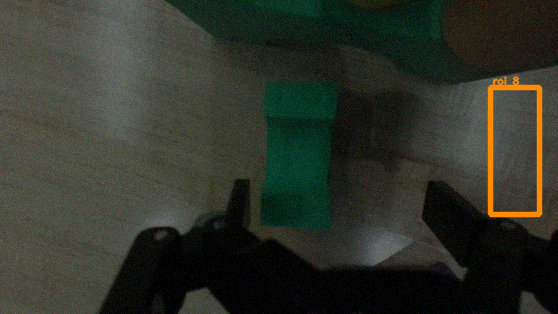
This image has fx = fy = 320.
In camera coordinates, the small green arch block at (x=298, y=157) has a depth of 18.0 centimetres.
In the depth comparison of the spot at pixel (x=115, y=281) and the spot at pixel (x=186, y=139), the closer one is the spot at pixel (x=115, y=281).
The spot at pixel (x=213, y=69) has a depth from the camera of 20.1 centimetres.
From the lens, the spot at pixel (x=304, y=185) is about 17.5 centimetres away.
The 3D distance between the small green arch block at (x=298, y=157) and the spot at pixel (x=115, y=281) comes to 11.4 centimetres.
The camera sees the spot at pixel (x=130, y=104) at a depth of 21.0 centimetres.
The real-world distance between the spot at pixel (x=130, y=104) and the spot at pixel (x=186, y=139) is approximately 4.4 centimetres.
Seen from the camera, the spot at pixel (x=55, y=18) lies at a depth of 20.7 centimetres.
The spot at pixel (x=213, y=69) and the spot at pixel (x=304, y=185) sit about 9.4 centimetres from each other.
